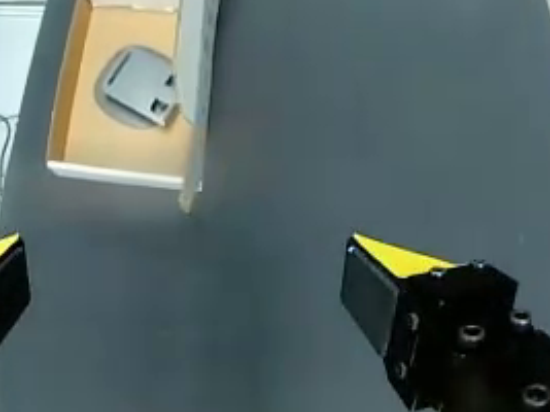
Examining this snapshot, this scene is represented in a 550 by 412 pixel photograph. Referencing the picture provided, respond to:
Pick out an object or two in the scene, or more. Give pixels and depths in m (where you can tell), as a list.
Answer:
- lid [200,46]
- stand [139,83]: 0.391 m

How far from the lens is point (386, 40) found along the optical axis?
1.512 feet

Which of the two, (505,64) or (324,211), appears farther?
(505,64)

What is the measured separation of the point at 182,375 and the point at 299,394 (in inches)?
4.42

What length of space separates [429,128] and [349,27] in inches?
5.70

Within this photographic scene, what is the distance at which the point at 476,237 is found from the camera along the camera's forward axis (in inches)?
17.70

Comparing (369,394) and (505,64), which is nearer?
(369,394)

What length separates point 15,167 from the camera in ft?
1.22

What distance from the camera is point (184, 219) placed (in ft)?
1.31

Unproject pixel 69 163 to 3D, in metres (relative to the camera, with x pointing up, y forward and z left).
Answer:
(0.035, 0.384, 0.197)

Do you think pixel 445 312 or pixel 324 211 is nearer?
pixel 445 312

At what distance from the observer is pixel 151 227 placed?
393 mm

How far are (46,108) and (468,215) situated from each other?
1.515 feet

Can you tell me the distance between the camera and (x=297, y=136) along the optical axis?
1.405ft

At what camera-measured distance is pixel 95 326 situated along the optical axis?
14.66 inches

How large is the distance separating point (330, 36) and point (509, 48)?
0.26 m

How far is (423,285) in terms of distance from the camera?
0.284 ft

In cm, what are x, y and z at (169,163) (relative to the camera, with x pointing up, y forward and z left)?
(3.9, 40.3, 9.9)
